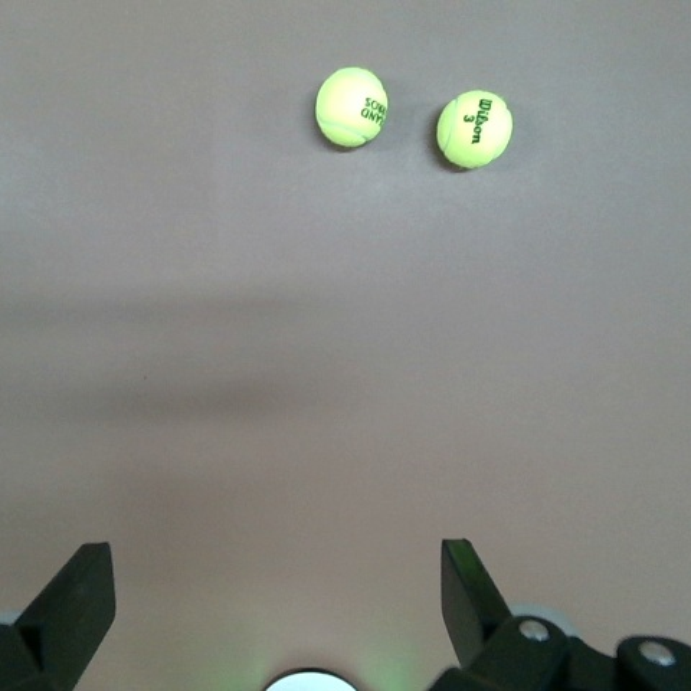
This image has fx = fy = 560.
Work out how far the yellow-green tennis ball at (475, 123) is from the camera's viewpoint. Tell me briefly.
It's about 0.505 metres away.
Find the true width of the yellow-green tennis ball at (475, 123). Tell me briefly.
Approximately 0.068 metres.
